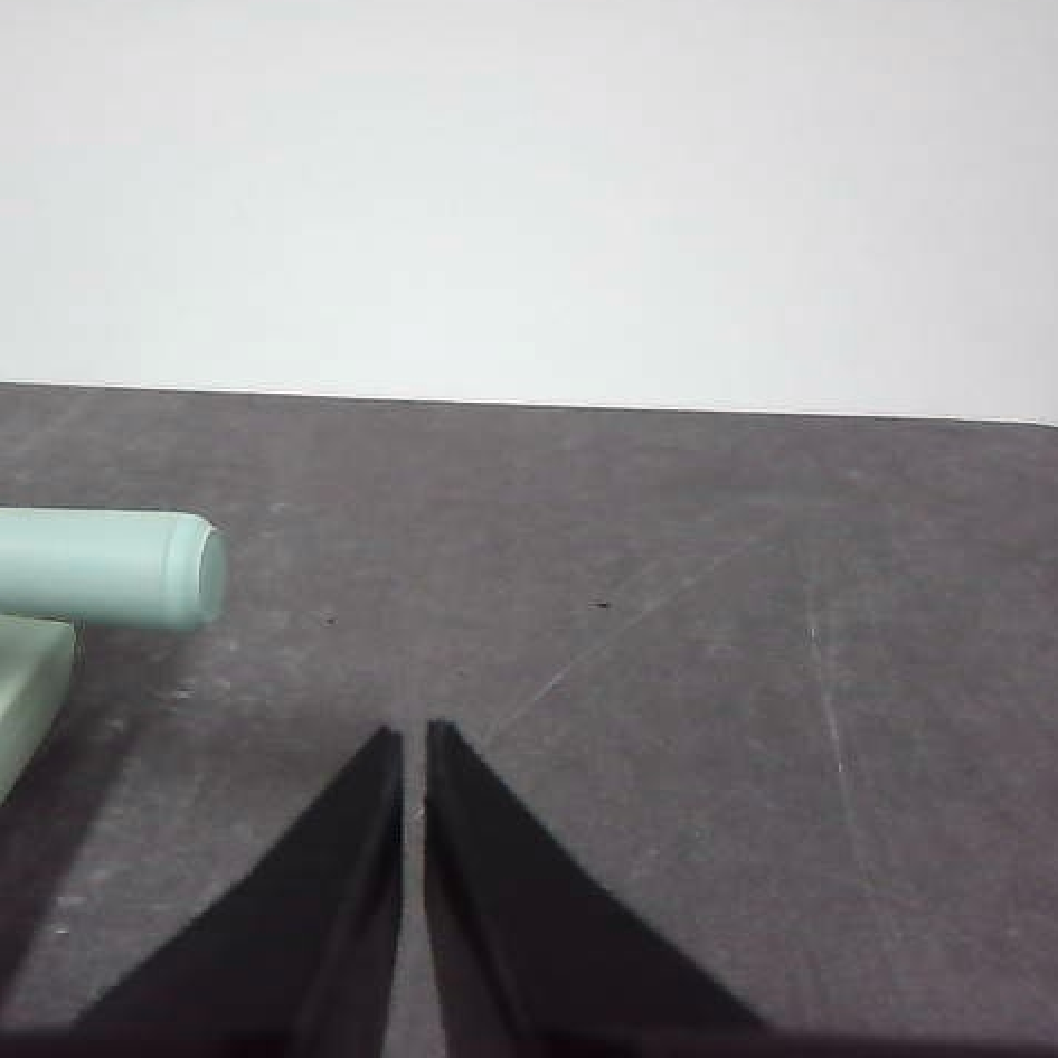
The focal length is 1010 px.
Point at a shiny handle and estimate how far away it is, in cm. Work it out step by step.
Location: (119, 567)
Edge pixels: (47, 616), (56, 511)
Span in the image = sqrt((56 - 47)^2 + (616 - 511)^2) = 105 px
Physical span: about 2.7 cm
Distance from the camera = focal length * physical span / span in the image = 1010 * 2.7 / 105 = 26.0 cm
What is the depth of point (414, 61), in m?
0.642
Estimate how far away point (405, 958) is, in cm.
28.7
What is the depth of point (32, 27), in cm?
64.3
